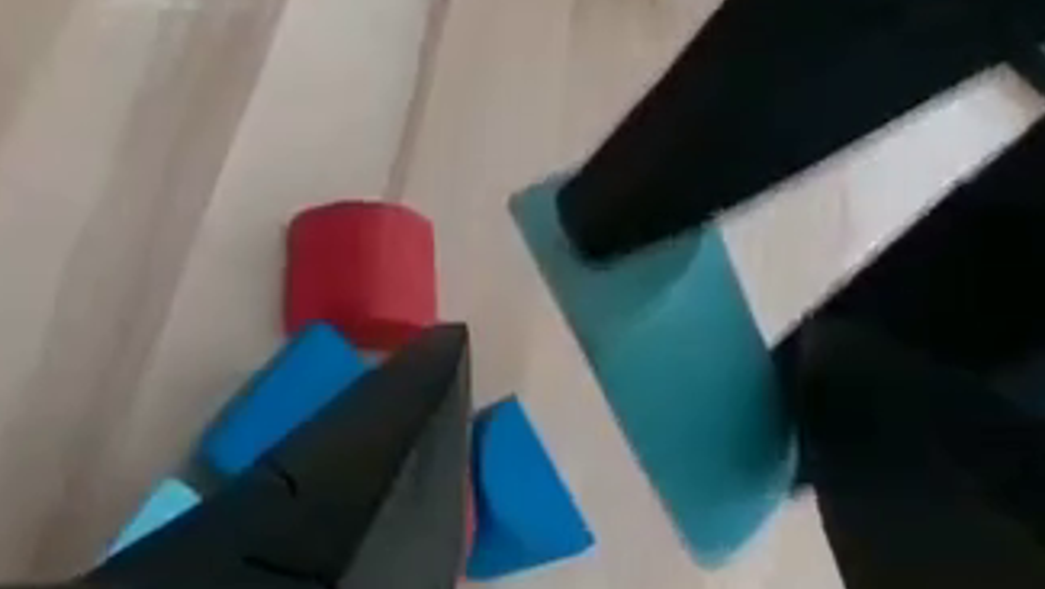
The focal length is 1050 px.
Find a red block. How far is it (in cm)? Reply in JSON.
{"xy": [364, 275], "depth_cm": 24.0}
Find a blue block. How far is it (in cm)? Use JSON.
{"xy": [528, 519], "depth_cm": 22.5}
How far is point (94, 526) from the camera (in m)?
0.199
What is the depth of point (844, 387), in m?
0.092
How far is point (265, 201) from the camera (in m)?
0.254
